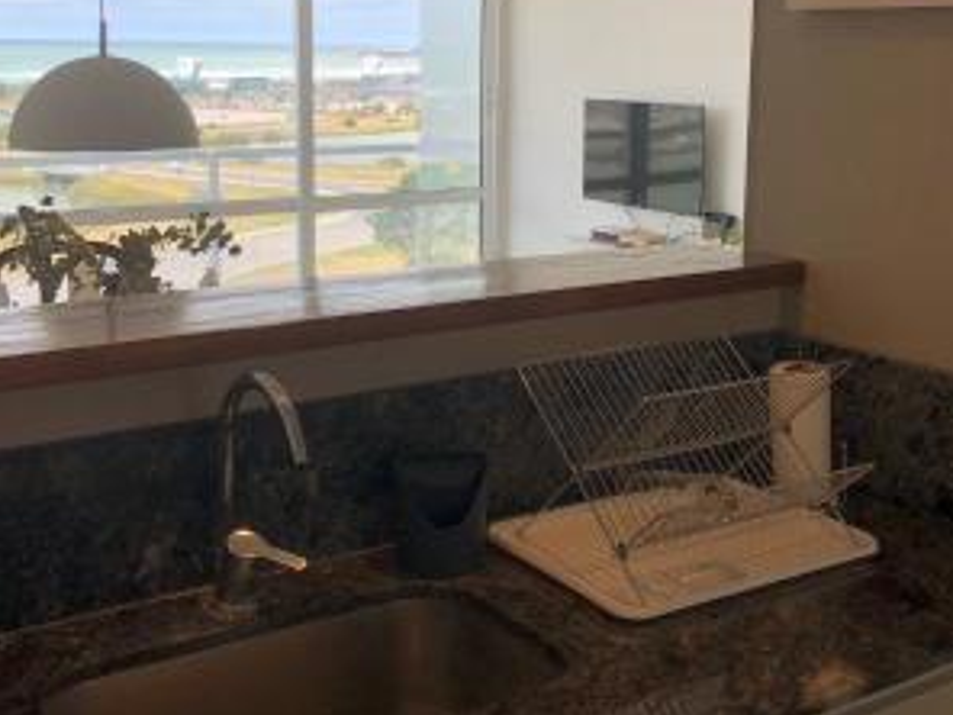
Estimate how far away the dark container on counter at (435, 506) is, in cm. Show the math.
Opposite edges: (441, 450), (441, 578)
Physical size ≈ 16.2 cm
Apparent size = 578 - 450 = 128 px
Focal length ≈ 1300 px
Depth = focal length · physical size / apparent size = 1300 · 16.2 / 128 = 164.5 cm
